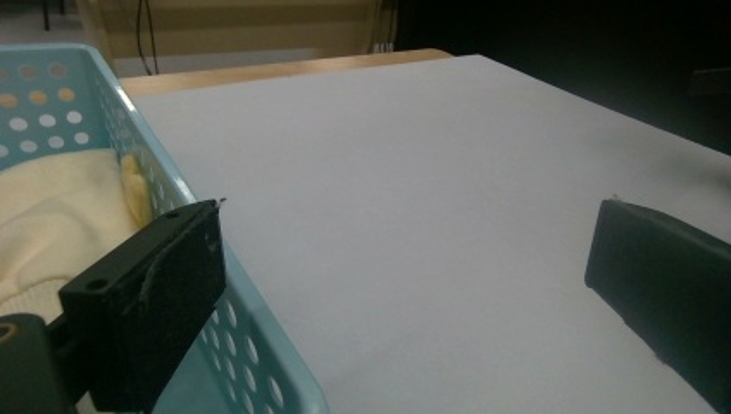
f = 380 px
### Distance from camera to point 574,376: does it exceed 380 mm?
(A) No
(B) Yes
A

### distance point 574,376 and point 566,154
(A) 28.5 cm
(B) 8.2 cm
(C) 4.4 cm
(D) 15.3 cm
A

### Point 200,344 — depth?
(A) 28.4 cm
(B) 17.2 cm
B

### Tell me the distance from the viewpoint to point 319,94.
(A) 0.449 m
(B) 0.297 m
A

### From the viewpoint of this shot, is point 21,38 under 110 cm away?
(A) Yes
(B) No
B

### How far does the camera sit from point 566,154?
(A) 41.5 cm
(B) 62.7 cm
A

